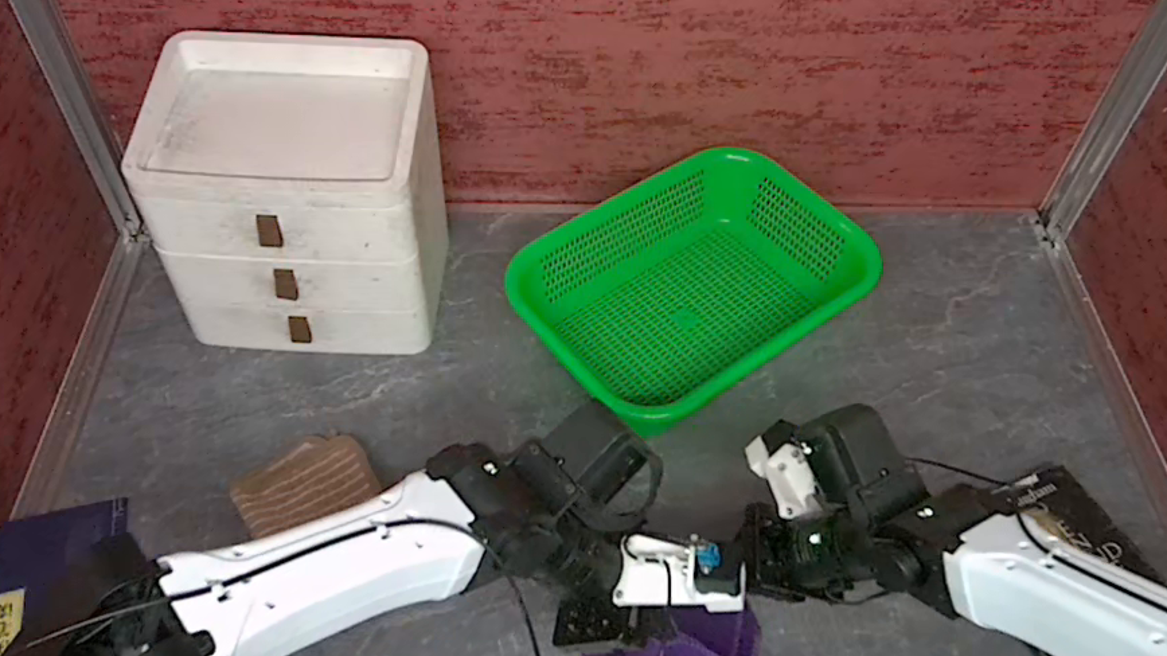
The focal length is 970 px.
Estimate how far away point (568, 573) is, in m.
0.67
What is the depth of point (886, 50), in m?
1.08
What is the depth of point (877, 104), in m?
1.14
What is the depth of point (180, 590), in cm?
46.2
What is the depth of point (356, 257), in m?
0.97
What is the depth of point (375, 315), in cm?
104.7
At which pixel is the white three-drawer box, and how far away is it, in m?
(292, 190), 0.903 m
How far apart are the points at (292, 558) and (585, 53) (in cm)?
73.6
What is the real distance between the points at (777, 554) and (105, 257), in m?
0.92
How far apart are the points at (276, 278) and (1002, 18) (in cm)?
82.3
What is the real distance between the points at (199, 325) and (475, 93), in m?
0.41
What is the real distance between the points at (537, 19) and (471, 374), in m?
0.39
